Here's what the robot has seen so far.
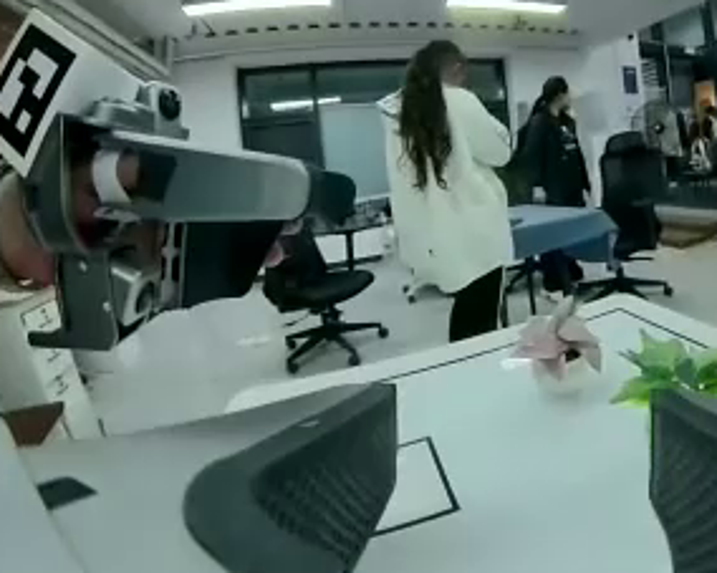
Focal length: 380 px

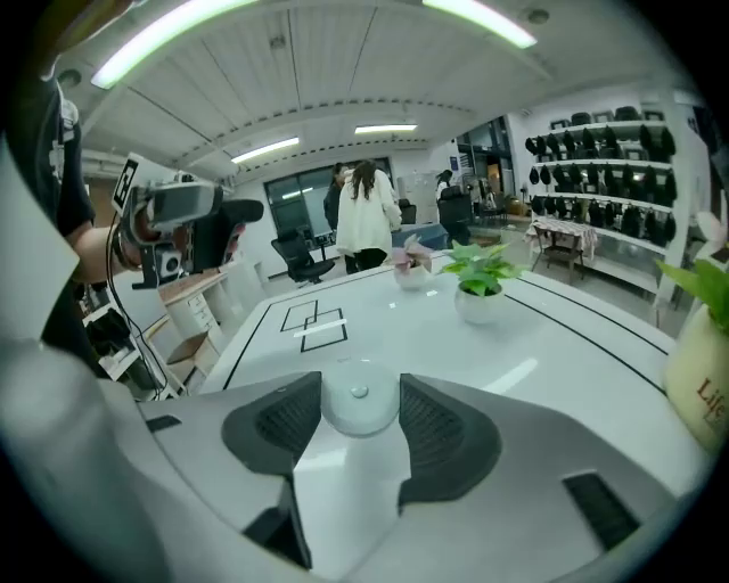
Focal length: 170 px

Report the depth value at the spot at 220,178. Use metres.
Maybe 2.96 m.

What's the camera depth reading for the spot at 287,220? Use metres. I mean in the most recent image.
Maybe 4.27 m.

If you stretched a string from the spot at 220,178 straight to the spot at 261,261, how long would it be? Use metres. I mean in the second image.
Roughly 2.37 m in a straight line.

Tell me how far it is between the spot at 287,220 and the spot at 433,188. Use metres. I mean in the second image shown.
That's roughly 4.13 m.

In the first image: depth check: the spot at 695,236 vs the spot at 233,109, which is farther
The spot at 233,109 lies farther out.

